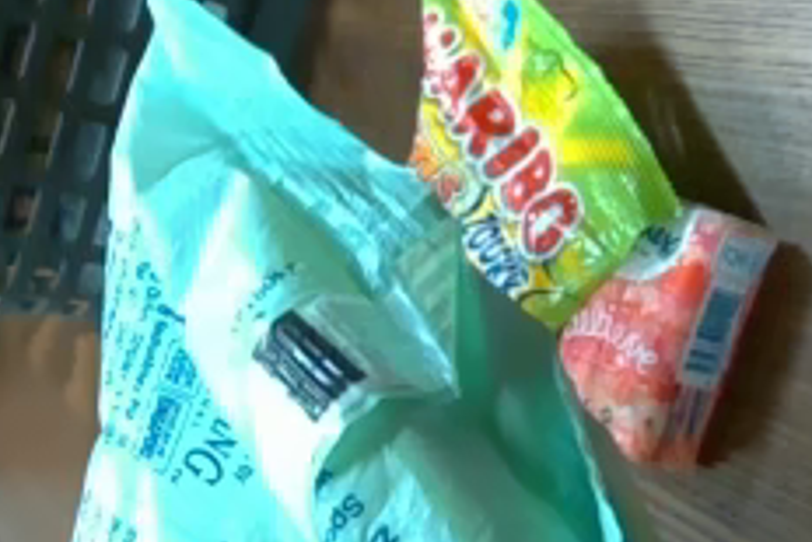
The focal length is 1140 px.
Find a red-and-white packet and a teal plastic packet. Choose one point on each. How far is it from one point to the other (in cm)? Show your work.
Red-and-white packet: at (649, 337), depth ≈ 32.3 cm
Teal plastic packet: at (355, 463), depth ≈ 8.5 cm
Offset in the image plane ≈ 6.6 cm
Depth offset = 32.3 − 8.5 = 23.8 cm
Straight-line distance = √(offset in the image plane² + depth offset²) = √(6.6² + 23.8²) = 24.7 cm
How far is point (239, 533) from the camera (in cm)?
11.0
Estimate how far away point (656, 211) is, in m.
0.33
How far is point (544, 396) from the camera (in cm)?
9.7
